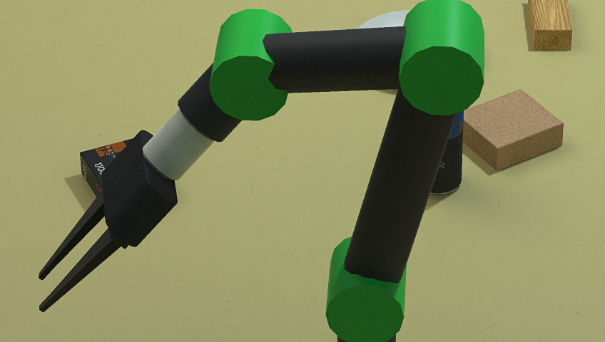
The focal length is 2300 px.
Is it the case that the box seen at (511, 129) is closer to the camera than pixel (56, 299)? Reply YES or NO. NO
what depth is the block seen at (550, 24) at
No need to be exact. approximately 9 feet
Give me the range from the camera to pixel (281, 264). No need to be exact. approximately 8 feet
